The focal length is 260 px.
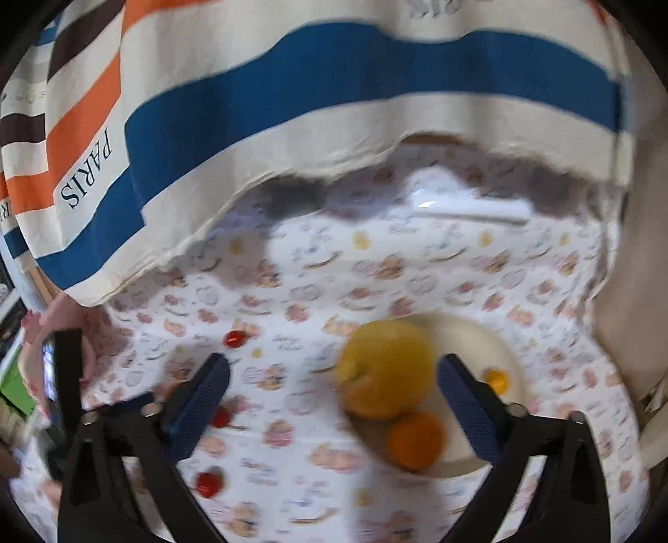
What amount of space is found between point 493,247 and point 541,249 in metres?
0.08

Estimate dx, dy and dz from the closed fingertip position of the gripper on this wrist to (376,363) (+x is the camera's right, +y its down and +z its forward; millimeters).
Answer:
(30, 25, 54)

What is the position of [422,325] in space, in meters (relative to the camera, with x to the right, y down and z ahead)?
(0.104, 0.051, 0.286)

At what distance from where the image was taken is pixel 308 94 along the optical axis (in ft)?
0.43

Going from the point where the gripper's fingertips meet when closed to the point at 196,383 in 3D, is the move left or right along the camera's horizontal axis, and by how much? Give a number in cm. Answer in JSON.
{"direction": "left", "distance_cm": 5.2}

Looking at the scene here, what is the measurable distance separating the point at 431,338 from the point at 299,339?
0.16 meters

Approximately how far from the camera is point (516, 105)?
0.13m

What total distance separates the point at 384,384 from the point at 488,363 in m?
0.15

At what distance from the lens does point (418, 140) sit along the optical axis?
31.3 cm

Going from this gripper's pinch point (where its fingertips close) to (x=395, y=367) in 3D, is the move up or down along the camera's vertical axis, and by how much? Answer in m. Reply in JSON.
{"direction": "down", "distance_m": 0.026}

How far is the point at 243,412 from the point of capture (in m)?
0.24

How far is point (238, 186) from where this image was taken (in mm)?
189

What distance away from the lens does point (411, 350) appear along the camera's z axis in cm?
18.3

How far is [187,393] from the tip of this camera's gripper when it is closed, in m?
0.08

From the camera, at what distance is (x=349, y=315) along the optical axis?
0.32m

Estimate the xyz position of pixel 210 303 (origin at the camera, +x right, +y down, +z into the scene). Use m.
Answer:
(-0.165, 0.029, 0.312)

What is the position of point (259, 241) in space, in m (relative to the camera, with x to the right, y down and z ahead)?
(-0.078, -0.042, 0.257)

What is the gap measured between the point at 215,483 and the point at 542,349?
0.43 m

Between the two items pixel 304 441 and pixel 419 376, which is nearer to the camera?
pixel 419 376

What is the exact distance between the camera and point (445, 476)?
14.3 centimetres

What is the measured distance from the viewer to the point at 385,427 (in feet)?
0.64

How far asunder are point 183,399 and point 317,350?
240 mm

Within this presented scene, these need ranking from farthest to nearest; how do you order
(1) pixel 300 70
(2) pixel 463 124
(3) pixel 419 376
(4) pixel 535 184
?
1. (4) pixel 535 184
2. (2) pixel 463 124
3. (3) pixel 419 376
4. (1) pixel 300 70

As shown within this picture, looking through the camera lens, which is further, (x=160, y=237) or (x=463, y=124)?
(x=463, y=124)

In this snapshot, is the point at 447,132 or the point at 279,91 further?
the point at 447,132

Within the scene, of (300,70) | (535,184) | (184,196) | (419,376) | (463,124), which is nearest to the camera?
(300,70)
